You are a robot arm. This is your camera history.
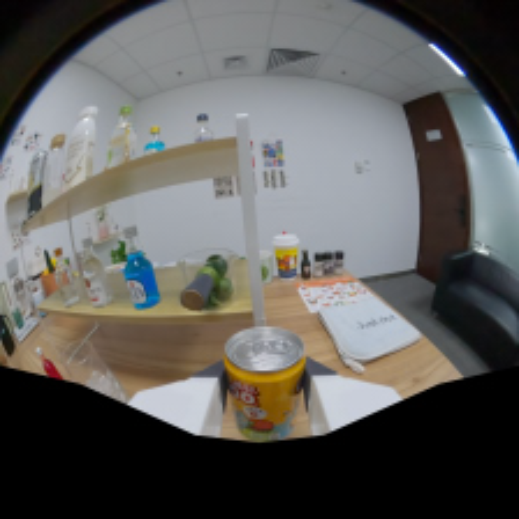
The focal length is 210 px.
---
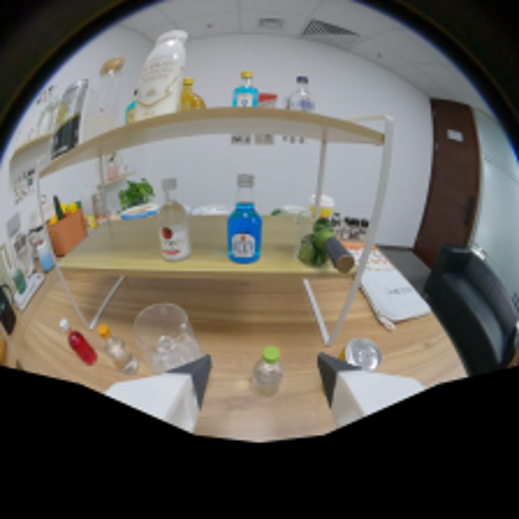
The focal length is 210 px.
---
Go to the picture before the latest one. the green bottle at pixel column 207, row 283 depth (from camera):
17.1 cm
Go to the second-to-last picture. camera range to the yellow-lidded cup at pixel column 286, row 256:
63.9 cm
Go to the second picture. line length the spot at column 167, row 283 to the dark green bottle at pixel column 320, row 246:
37.1 cm
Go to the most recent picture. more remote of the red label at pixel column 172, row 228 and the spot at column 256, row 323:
the spot at column 256, row 323
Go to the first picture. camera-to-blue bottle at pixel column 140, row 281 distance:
20.4 cm
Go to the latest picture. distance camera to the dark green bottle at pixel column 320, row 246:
21.8 cm
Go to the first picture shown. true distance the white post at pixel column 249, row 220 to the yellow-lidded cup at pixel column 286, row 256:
47.6 cm
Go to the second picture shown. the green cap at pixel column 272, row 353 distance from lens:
19.2 cm
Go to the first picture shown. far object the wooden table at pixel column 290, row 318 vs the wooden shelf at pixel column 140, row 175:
the wooden table
